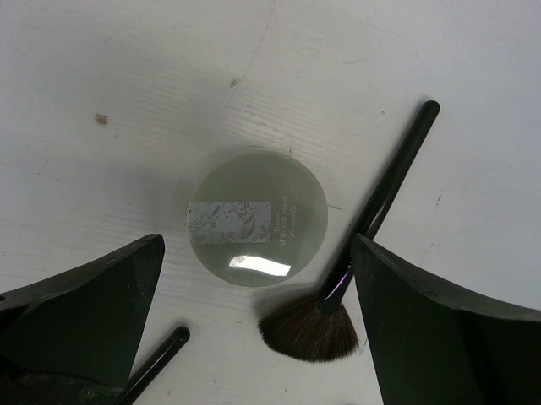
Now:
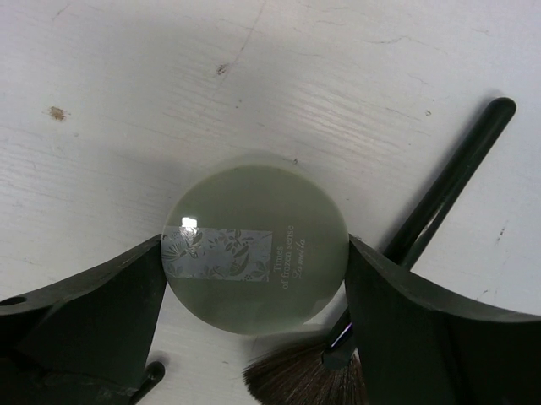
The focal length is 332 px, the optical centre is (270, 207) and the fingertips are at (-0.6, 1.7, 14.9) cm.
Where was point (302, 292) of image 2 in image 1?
[295, 248]
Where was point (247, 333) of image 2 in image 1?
[257, 286]
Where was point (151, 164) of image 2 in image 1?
[178, 158]
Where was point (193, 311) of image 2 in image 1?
[214, 272]
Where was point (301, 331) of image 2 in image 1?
[299, 288]
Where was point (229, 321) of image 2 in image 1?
[242, 277]
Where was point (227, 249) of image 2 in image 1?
[238, 218]
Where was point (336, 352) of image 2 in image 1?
[327, 301]
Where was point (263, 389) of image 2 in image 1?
[274, 335]
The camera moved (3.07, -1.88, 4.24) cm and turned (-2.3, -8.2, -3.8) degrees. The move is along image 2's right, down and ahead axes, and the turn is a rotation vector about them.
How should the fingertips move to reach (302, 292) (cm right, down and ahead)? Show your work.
Match in image 1: (295, 248)
Lens distortion: small
Without the rotation = (295, 248) rotated by (2.3, 8.2, 3.8) degrees = (341, 238)
Parallax in y = 238 − 292 = -54 px
Pixels from centre = 238 − 207 = 31 px
Depth = (focal length × move down − pixels from centre × move ahead) / parallax = (332 × (-1.88) − 31 × 4.24) / (-54) = (-624.16 − 131.44) / (-54) = -755.6 / (-54) = 14.0 cm
Right of the camera = (x − centre x) × depth / focal length = (302 − 270) × 14.0 / 332 = 1.3 cm
Down from the camera = (y − centre y) × depth / focal length = (292 − 207) × 14.0 / 332 = 3.6 cm
Offset = (right, down, depth) − fingertips = (1.3, 3.6, 14.0) − (-0.6, 1.7, 14.9) = (1.9, 1.9, -0.9) cm
Between the fingers? yes
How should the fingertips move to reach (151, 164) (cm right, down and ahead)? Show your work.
Match in image 1: (178, 158)
Lens distortion: small
Without the rotation = (178, 158) rotated by (2.3, 8.2, 3.8) degrees = (231, 142)
Parallax in x = 231 − 151 = 80 px
Pixels from centre = 231 − 270 = -39 px
Depth = (focal length × move right − pixels from centre × move ahead) / parallax = (332 × 3.07 − (-39) × 4.24) / 80 = (1019.24 − (-165.36)) / 80 = 1184.6 / 80 = 14.8 cm
Right of the camera = (x − centre x) × depth / focal length = (151 − 270) × 14.8 / 332 = -5.3 cm
Down from the camera = (y − centre y) × depth / focal length = (164 − 207) × 14.8 / 332 = -1.9 cm
Offset = (right, down, depth) − fingertips = (-5.3, -1.9, 14.8) − (-0.6, 1.7, 14.9) = (-4.7, -3.6, -0.1) cm
Between the fingers? no
